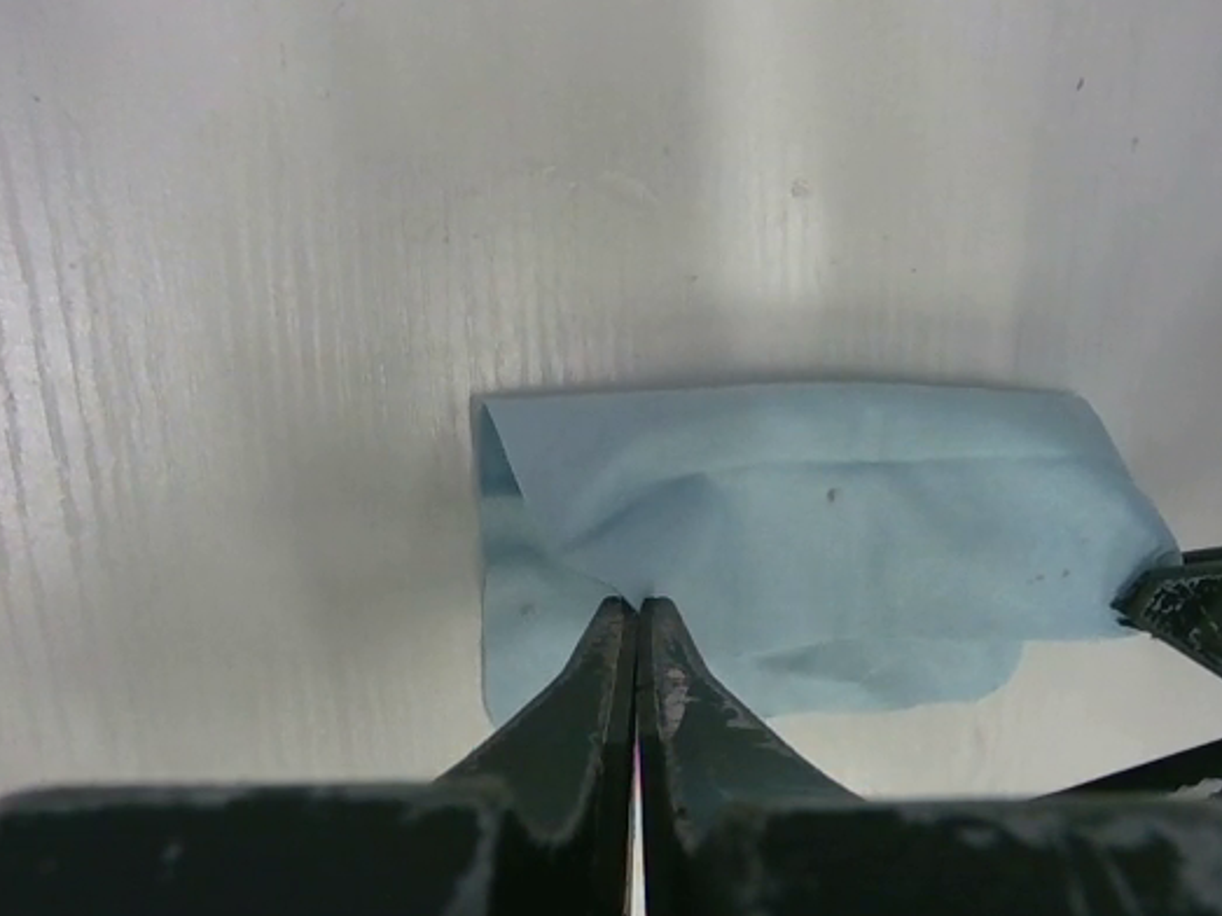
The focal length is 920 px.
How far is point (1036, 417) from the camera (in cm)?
18.5
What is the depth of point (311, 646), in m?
0.154
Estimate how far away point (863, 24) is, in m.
0.166
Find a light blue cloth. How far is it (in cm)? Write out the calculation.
Pixel: (861, 543)
Endpoints: (484, 559), (1171, 536)
Size in pixels = √((1171 - 484)² + (559 - 536)²) = 687 px
Real size ≈ 13.8 cm
Distance from the camera = focal length · real size / size in pixels = 920 · 13.8 / 687 = 18.5 cm
